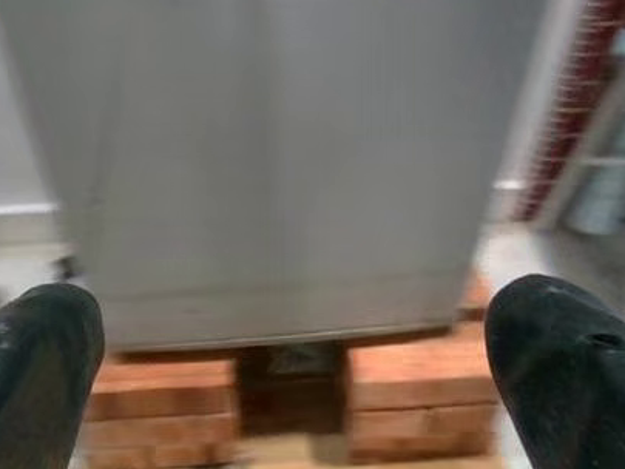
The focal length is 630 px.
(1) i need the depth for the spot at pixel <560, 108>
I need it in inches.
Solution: Approximately 44.1 in
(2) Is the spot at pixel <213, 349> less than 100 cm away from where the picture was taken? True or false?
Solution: True
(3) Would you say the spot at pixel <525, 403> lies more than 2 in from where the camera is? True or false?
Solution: True
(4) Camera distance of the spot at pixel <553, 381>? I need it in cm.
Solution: Approximately 8.3 cm
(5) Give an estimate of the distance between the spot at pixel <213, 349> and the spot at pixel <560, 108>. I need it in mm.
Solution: Approximately 721 mm
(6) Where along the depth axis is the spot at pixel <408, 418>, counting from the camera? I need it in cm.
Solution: Approximately 84.6 cm
